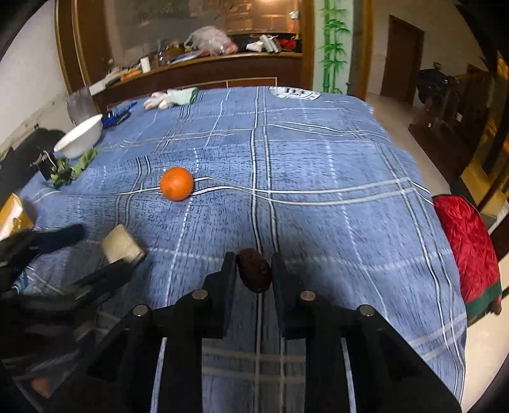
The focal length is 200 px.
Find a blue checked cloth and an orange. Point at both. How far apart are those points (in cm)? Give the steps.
Blue checked cloth: pixel (318, 152), depth ≈ 20.7 cm
Orange: pixel (177, 183), depth ≈ 17.9 cm
Offset in the image plane ≈ 15.3 cm
Depth offset = 20.7 - 17.9 = 2.8 cm
Total distance = √(offset in the image plane² + depth offset²) = √(15.3² + 2.8²) = 15.6 cm
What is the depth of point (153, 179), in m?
0.219
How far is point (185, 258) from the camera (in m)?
0.149
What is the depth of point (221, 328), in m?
0.061
